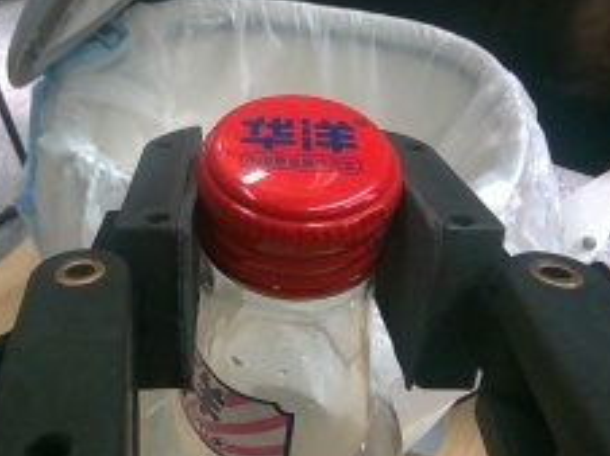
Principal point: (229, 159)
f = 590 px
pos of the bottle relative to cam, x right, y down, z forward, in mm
(8, 41, 93)
